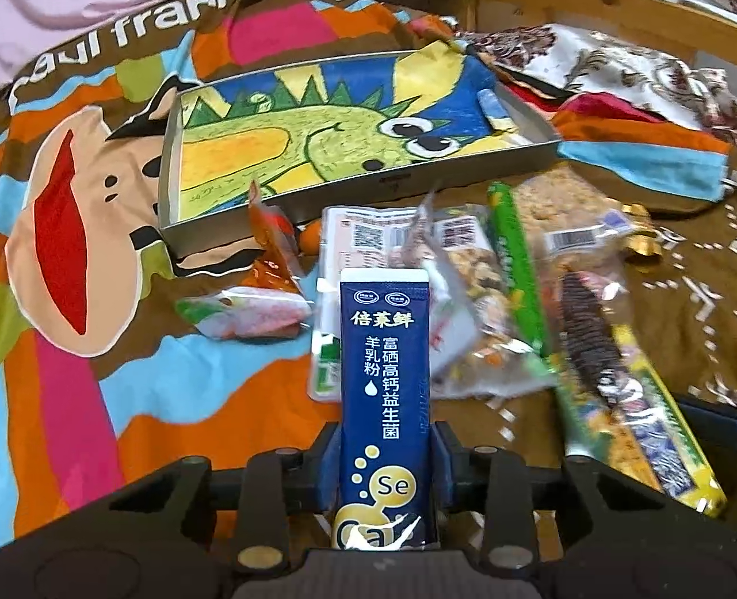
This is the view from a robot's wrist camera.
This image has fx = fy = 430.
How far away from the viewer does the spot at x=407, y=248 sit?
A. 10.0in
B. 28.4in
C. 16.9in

A

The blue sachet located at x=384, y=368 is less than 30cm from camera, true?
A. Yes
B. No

A

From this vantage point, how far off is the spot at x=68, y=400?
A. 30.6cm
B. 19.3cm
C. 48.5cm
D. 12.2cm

B

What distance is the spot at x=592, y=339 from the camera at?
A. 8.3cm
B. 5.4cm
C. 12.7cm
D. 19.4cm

D

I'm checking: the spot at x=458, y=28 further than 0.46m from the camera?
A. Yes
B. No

A

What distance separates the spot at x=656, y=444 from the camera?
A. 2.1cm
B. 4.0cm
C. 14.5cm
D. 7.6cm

C

